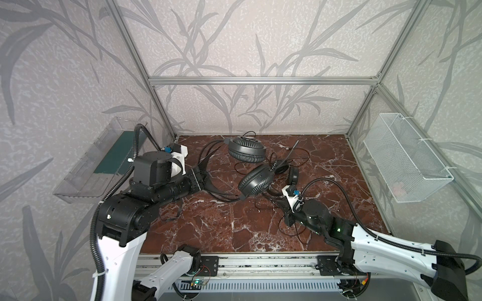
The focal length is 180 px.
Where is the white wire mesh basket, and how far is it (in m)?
(407, 176), 0.790 m
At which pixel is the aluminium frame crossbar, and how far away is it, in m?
(152, 80), 0.957 m
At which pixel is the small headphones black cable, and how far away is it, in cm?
(287, 148), 116.0 cm
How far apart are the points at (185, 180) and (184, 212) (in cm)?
51.8
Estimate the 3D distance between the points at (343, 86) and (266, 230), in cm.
86.1
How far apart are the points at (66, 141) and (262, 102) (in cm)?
86.4
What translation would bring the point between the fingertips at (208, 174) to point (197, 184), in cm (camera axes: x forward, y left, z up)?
-10.9, 0.1, -1.1
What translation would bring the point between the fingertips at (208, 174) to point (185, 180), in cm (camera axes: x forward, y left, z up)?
-10.7, 3.1, -0.1
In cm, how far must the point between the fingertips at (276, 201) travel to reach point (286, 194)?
11.6
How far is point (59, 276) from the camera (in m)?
0.550
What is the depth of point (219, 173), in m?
1.049
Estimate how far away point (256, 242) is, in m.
0.814
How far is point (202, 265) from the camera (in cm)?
74.6
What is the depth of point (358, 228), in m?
0.546
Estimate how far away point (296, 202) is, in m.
0.640
